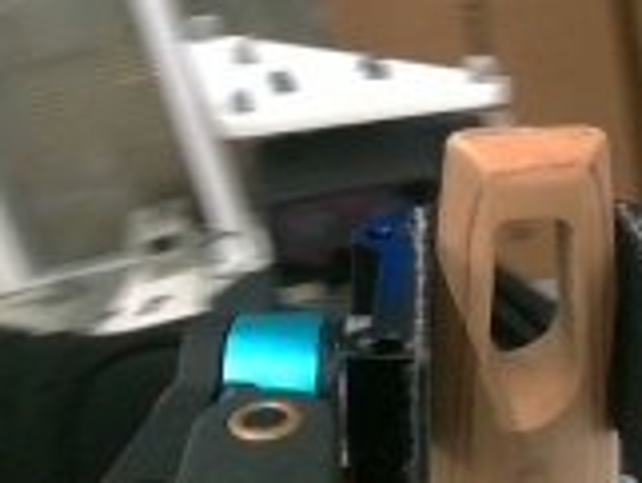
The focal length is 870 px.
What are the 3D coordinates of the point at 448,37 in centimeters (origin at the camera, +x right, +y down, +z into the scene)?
(27.3, -43.1, 182.0)

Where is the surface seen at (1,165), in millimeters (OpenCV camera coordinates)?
(-963, -232, 2792)

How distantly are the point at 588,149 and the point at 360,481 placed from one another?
4.9 centimetres

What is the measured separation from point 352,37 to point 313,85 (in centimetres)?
167.6

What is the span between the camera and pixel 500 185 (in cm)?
9.9

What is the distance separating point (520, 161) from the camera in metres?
0.101

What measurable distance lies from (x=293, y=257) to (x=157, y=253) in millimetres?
2308

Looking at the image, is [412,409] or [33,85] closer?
[412,409]

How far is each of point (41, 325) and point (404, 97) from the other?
2561 mm

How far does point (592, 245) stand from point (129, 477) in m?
0.058

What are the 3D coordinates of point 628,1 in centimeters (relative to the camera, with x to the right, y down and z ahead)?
(64.5, -50.4, 175.7)

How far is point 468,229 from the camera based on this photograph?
0.336 ft

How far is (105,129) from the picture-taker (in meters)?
2.710

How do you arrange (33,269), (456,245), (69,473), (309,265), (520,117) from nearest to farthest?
(456,245)
(309,265)
(69,473)
(520,117)
(33,269)

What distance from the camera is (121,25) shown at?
258.2 centimetres

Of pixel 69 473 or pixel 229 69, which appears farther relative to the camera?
pixel 69 473

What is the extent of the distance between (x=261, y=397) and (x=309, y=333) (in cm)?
1.5

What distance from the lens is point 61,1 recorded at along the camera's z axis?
257.5cm

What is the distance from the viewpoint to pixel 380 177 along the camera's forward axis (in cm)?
20.4

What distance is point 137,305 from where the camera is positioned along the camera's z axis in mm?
2348

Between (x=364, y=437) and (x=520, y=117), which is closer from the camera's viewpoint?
(x=364, y=437)

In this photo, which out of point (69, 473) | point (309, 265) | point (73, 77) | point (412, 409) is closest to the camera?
point (412, 409)

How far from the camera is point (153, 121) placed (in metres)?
2.686
